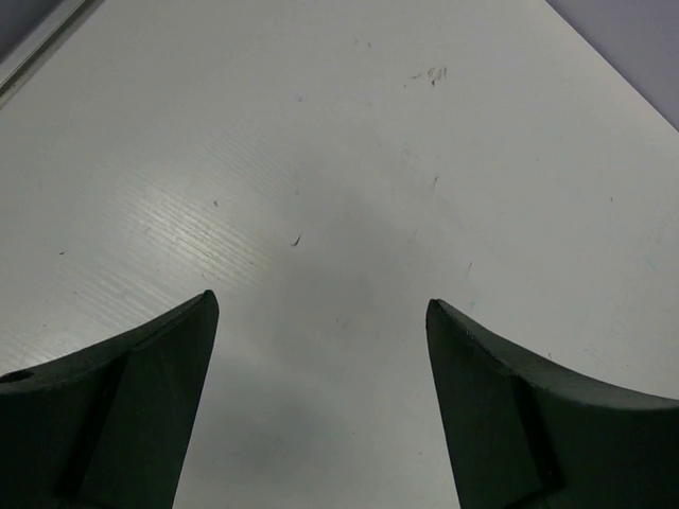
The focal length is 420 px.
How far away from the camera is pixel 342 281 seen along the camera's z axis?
34.4 cm

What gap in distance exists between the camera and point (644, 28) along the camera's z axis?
0.43 meters

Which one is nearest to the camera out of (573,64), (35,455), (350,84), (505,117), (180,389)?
(35,455)

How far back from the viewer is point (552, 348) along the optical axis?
40.7cm

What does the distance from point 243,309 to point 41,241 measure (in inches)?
5.66

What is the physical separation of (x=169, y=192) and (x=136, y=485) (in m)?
0.25

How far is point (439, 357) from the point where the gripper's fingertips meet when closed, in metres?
0.04

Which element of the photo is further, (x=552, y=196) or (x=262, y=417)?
(x=552, y=196)

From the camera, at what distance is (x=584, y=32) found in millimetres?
461

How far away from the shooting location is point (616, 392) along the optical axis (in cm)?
7.0

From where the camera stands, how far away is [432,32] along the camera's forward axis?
1.296 ft

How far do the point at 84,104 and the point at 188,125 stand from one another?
7.1 centimetres

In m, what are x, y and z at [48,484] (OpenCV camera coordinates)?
(-0.048, 0.037, 0.068)

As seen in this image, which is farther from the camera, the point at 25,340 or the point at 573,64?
the point at 573,64

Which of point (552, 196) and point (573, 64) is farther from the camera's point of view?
point (573, 64)

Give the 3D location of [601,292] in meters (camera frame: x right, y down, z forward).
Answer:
(0.278, 0.037, 0.434)

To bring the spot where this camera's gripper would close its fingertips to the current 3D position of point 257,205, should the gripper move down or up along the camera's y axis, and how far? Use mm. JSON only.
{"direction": "up", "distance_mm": 59}

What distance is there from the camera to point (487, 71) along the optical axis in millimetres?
412

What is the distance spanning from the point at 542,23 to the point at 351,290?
0.36m

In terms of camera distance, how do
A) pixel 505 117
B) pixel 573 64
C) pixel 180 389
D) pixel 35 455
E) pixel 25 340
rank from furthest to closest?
pixel 573 64 → pixel 505 117 → pixel 25 340 → pixel 180 389 → pixel 35 455

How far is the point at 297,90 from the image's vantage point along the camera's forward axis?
1.138 feet

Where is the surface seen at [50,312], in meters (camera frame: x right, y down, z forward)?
(-0.194, 0.037, 0.277)

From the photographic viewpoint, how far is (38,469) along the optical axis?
0.210ft

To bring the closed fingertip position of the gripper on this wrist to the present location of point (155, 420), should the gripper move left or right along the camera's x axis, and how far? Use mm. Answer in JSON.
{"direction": "left", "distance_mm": 39}

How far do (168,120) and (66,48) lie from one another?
0.273 ft

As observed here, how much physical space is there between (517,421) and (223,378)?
0.27 metres

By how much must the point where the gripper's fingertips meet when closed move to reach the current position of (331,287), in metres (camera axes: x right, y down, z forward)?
(0.001, 0.007, 0.191)
